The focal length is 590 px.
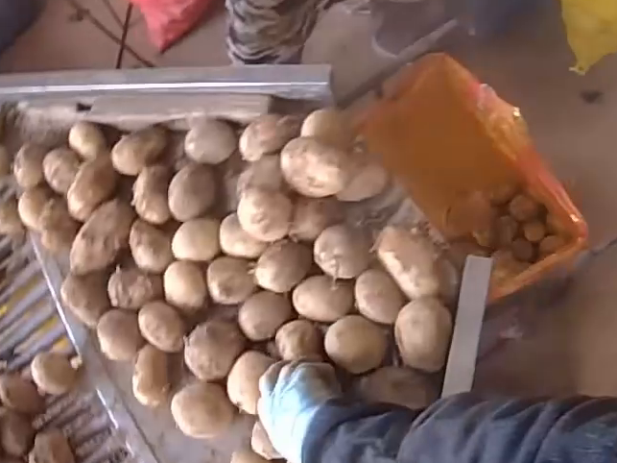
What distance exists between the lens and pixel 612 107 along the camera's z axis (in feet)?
4.094

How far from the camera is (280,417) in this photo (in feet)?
1.631

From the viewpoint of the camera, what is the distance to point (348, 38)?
149.5 cm

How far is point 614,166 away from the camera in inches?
51.93

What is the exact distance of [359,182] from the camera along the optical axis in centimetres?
59.1

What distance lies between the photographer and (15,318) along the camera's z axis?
741mm

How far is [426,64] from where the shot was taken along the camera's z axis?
710 mm

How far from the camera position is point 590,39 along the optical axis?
969mm

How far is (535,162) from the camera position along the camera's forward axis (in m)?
0.645
